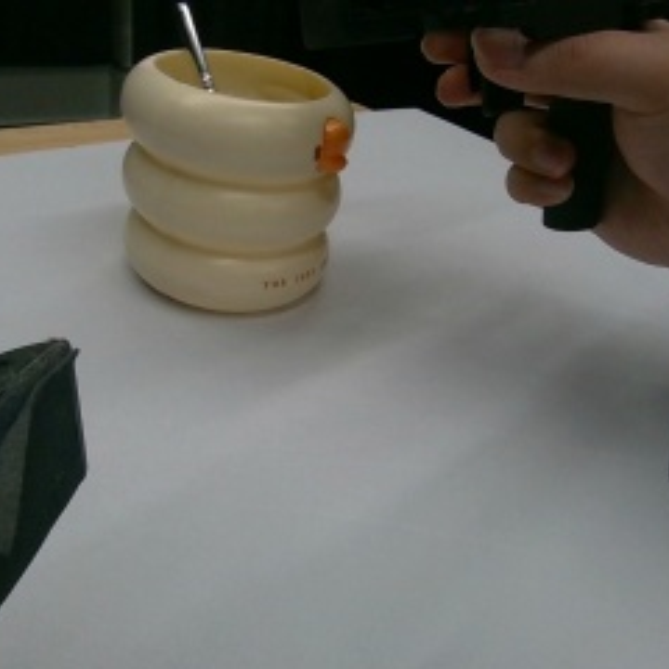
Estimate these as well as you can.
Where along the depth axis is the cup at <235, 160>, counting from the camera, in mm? 239 mm
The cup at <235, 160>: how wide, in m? 0.095 m
